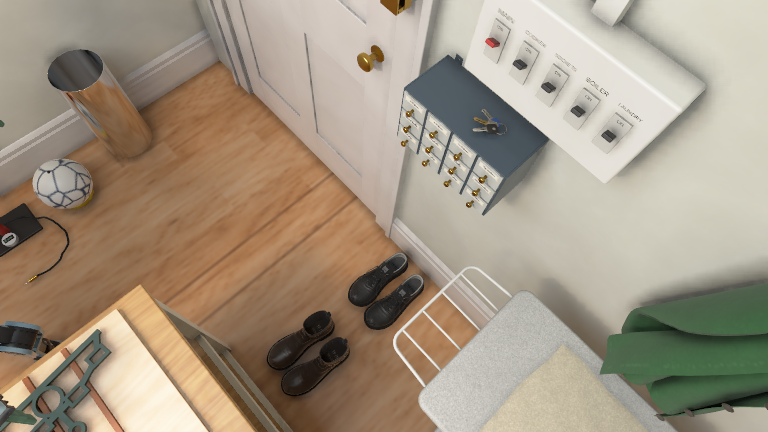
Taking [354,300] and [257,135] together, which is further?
[257,135]

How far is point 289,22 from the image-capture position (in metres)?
1.568

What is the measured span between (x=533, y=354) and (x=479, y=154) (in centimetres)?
48.7

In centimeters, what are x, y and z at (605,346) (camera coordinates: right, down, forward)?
(61.3, 36.1, 135.7)

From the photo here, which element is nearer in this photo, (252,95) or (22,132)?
(22,132)

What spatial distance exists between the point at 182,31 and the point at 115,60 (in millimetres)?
318

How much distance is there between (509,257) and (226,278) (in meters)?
1.189

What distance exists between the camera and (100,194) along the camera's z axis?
2.153 metres

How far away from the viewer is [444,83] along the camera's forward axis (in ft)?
3.361

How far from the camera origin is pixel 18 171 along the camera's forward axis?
2096 mm

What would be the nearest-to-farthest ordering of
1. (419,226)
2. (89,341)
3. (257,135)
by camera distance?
1. (89,341)
2. (419,226)
3. (257,135)

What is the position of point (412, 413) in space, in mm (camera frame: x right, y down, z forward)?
(109, 754, 1873)

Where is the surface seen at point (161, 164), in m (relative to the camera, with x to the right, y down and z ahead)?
(-1.010, -0.234, 2.227)

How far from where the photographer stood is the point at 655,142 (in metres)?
0.799

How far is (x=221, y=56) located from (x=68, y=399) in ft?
5.943

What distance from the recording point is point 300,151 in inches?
90.28

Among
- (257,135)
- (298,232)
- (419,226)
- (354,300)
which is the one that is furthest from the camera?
(257,135)

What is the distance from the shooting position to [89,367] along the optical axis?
1.055m

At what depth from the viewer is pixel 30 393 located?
1036mm

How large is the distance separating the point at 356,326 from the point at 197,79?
1447 mm

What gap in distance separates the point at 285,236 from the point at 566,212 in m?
1.325

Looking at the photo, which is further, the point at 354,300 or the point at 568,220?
the point at 354,300

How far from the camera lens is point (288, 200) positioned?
86.29 inches
